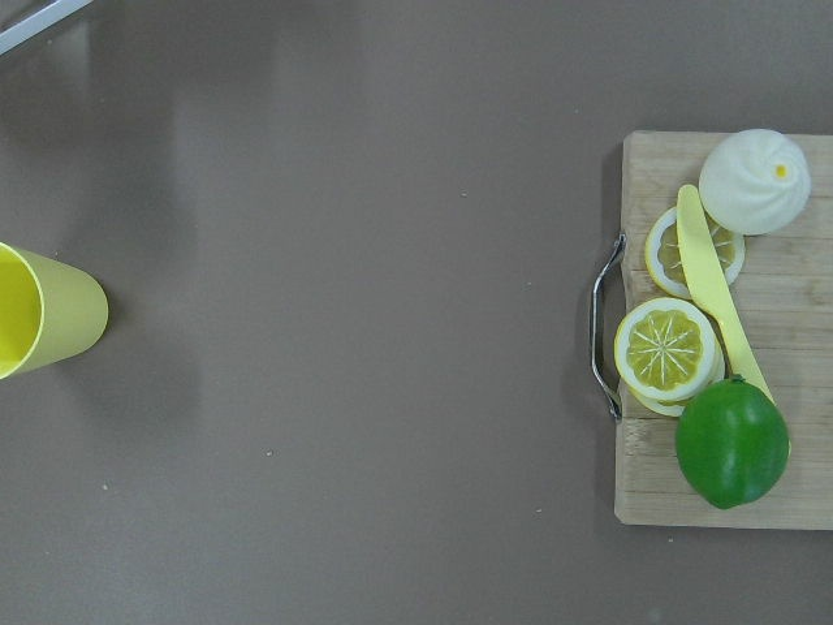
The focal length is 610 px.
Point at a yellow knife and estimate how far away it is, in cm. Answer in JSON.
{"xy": [706, 268], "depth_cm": 35.2}
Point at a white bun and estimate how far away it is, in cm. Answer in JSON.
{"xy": [755, 180], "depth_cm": 32.4}
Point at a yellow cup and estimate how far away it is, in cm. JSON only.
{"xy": [46, 313], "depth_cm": 31.1}
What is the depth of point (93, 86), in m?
0.390
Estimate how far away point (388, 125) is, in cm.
38.5
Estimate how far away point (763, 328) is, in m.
0.361
